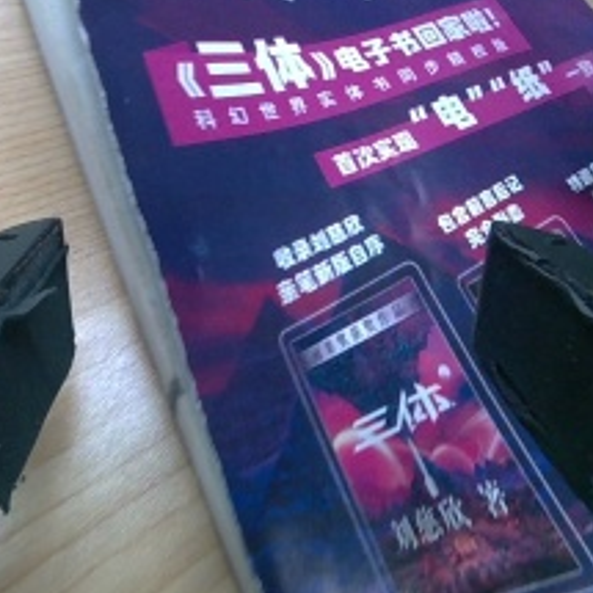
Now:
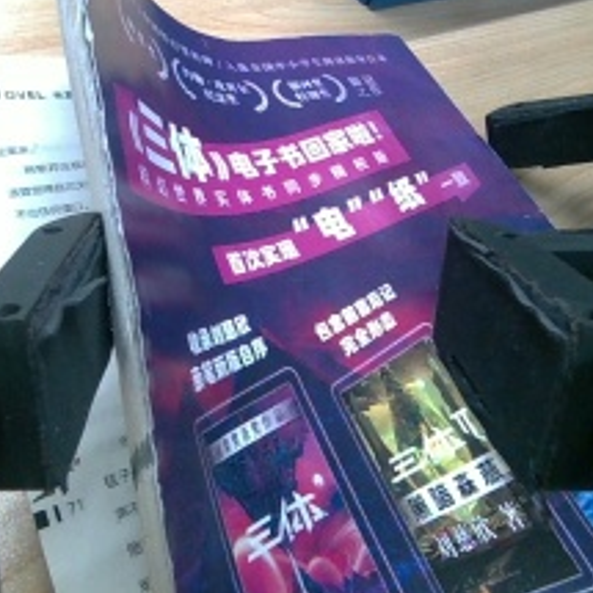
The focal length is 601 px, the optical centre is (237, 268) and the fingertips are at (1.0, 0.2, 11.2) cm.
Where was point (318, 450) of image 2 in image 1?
[444, 342]
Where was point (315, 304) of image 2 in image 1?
[437, 196]
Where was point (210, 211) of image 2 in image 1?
[312, 117]
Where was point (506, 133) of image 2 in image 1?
out of view
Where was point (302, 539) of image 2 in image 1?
[425, 428]
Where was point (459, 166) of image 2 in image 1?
[585, 56]
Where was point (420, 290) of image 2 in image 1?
[550, 183]
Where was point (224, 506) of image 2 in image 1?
[323, 404]
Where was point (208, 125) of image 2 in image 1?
[309, 25]
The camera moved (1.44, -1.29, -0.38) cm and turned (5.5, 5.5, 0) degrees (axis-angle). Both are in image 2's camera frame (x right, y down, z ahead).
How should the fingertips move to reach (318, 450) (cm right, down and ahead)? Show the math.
In image 1: (444, 342)
Lens distortion: small
Corrected for the turn = (444, 342) rotated by (-5.5, -5.5, 0) degrees = (384, 399)
Parallax in x = 384 - 318 = 66 px
Pixels from centre = 384 - 237 = 147 px
Depth = (focal length * move right - pixels from centre * move ahead) / parallax = (601 * 1.44 - 147 * (-0.38)) / 66 = (865.44 - (-55.86)) / 66 = 921.3 / 66 = 14.0 cm
Right of the camera = (x - centre x) * depth / focal length = (318 - 237) * 14.0 / 601 = 1.9 cm
Down from the camera = (y - centre y) * depth / focal length = (450 - 268) * 14.0 / 601 = 4.2 cm
From the fingertips = (right, down, depth) - fingertips = (1.9, 4.2, 14.0) - (1.0, 0.2, 11.2) = (0.9, 4.0, 2.8) cm
Between the fingers? no
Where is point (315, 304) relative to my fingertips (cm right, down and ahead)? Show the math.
In image 1: (437, 196)
Lens distortion: small
Corrected for the turn = (437, 196) rotated by (-5.5, -5.5, 0) degrees = (374, 255)
Parallax in x = 374 - 315 = 59 px
Pixels from centre = 374 - 237 = 137 px
Depth = (focal length * move right - pixels from centre * move ahead) / parallax = (601 * 1.44 - 137 * (-0.38)) / 59 = (865.44 - (-52.06)) / 59 = 917.5 / 59 = 15.6 cm
Right of the camera = (x - centre x) * depth / focal length = (315 - 237) * 15.6 / 601 = 2.0 cm
Down from the camera = (y - centre y) * depth / focal length = (304 - 268) * 15.6 / 601 = 0.9 cm
From the fingertips = (right, down, depth) - fingertips = (2.0, 0.9, 15.6) - (1.0, 0.2, 11.2) = (1.0, 0.7, 4.4) cm
Between the fingers? no
